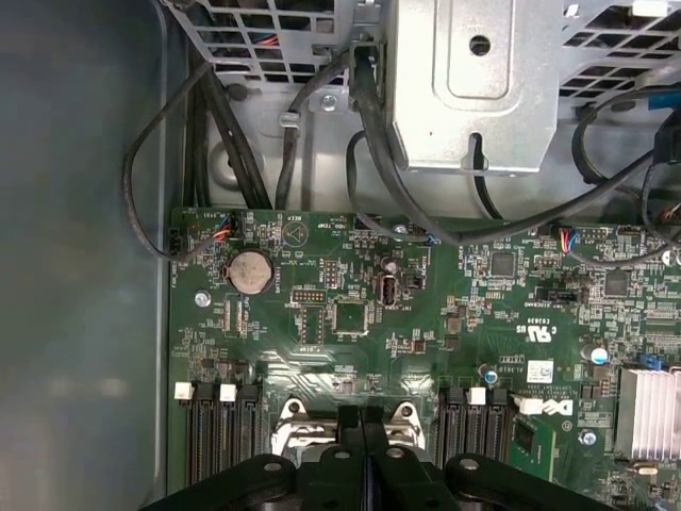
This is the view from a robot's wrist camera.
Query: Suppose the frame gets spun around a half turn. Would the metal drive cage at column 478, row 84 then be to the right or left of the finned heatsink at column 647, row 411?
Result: right
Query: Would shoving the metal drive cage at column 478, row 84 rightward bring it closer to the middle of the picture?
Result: no
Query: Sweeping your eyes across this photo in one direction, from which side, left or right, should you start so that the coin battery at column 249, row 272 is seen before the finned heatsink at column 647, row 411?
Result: left
